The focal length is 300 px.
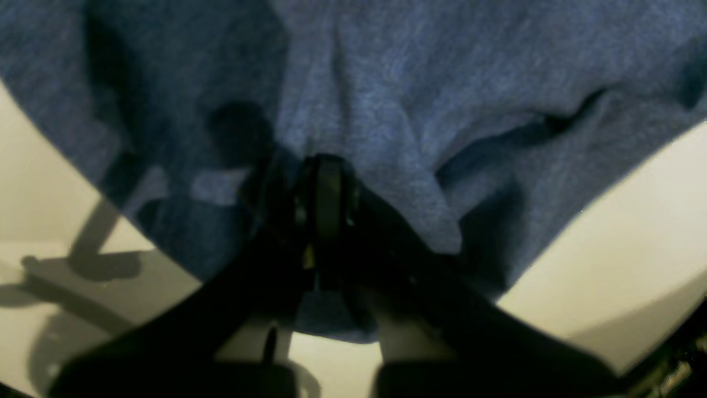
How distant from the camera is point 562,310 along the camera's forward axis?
20.8 cm

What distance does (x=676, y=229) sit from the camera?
189mm

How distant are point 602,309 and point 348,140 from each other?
0.244 meters

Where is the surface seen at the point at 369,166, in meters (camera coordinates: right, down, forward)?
(0.006, -0.012, 0.105)

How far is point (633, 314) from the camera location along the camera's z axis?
0.240 m

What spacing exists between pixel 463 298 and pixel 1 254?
161mm

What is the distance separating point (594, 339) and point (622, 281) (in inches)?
2.82

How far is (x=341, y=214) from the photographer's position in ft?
0.299

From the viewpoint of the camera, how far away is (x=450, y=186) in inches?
4.76

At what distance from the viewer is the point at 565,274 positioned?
18.4 cm

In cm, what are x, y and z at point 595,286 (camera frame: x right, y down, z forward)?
(16.3, 5.9, 20.2)

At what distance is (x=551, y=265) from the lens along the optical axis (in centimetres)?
17.4

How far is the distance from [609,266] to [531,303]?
2.18 inches

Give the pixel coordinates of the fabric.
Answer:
(414,82)

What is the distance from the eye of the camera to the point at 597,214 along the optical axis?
0.160m
